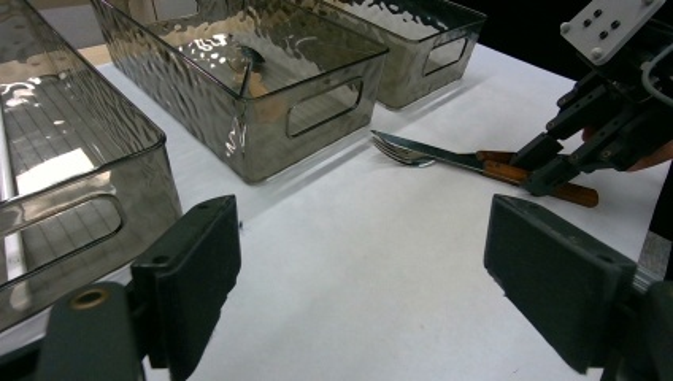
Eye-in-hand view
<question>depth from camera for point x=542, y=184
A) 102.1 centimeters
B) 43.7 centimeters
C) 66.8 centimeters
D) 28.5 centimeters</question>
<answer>D)</answer>
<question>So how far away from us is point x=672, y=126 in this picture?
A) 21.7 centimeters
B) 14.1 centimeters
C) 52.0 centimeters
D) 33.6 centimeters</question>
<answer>A)</answer>
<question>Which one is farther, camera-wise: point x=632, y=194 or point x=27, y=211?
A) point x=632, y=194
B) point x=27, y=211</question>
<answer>A)</answer>
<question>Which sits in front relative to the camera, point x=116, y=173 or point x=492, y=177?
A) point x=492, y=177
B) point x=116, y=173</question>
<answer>B)</answer>
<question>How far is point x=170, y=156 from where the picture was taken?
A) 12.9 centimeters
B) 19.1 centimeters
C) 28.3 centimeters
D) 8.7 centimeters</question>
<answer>C)</answer>
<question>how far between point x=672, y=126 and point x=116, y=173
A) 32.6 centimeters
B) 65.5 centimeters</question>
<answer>A)</answer>
